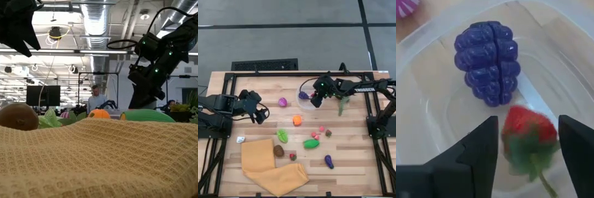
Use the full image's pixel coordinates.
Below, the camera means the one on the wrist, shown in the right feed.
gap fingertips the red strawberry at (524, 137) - 1.1 centimeters
